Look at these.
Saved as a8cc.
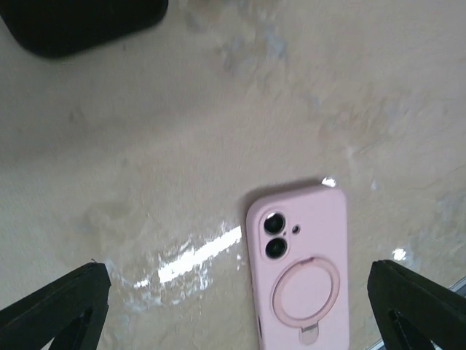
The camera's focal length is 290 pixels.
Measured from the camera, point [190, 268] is 7.4 in away.
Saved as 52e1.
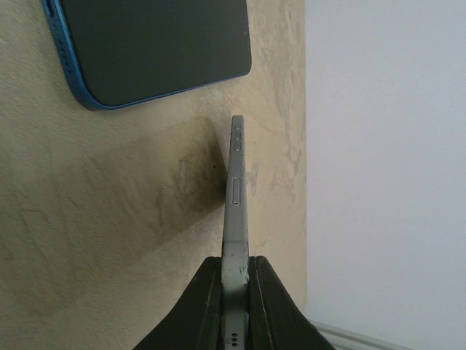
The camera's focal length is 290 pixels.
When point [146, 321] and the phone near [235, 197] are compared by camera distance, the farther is point [146, 321].
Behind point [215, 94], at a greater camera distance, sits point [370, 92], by 8.4 in.
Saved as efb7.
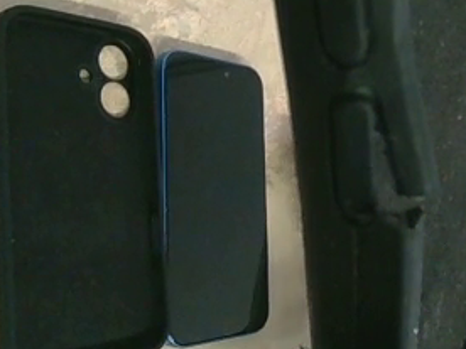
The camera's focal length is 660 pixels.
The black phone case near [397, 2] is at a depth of 2.0 in.
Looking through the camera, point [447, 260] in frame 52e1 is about 17.4 in away.
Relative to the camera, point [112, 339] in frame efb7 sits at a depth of 11.8 in.
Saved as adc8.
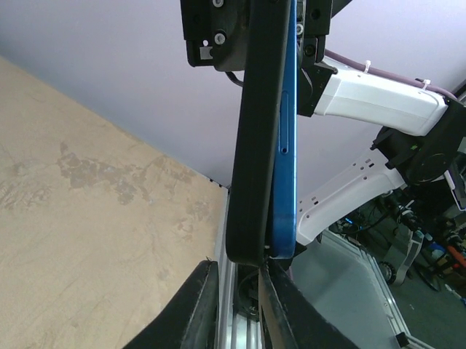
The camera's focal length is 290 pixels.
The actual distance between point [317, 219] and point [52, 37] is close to 27.6 in.
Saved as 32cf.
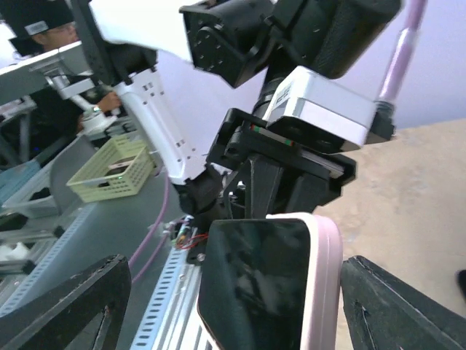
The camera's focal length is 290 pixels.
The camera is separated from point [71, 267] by 25.8 in.
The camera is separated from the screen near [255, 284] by 4.7 in.
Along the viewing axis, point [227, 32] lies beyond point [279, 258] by 4.9 in.
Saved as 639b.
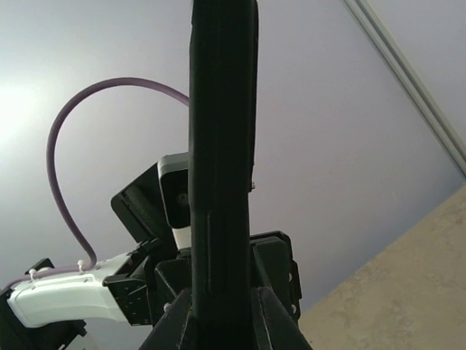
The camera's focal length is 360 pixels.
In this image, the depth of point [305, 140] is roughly 31.5 in.
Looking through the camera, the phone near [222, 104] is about 2.6 in away.
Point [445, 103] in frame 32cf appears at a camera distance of 26.6 in.
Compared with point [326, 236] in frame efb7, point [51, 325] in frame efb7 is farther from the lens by 8.7 in.
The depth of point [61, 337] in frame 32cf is 2.4 in.
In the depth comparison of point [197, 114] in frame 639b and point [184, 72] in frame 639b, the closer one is point [197, 114] in frame 639b.
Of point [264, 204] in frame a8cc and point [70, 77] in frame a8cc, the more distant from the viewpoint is point [264, 204] in frame a8cc.
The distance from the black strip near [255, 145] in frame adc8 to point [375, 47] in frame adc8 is 27.0 in.
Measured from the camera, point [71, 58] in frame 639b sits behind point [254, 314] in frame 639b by 26.2 in.
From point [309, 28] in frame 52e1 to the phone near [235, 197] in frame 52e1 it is 15.0 in.
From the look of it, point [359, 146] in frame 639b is 31.9 in from the camera.
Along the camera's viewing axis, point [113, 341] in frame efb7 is 11.9 in out.
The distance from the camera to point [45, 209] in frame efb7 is 11.3 in.
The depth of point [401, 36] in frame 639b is 29.0 in.
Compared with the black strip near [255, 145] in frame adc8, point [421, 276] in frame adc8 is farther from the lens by 131.2 in.
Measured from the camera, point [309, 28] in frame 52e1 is 16.0 in away.
